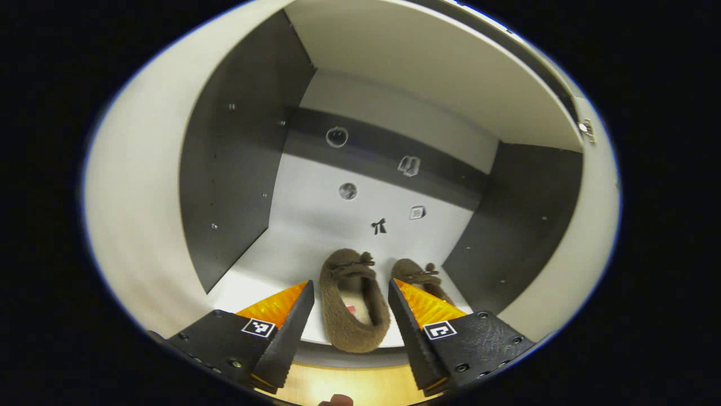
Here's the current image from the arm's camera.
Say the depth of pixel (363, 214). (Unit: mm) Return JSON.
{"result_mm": 406}

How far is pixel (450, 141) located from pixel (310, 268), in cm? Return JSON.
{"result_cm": 43.2}

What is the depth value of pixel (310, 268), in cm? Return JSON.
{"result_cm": 33.8}

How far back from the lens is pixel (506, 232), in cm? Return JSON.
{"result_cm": 28.2}

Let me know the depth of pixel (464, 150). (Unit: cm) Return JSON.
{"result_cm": 34.9}

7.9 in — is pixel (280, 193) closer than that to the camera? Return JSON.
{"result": false}

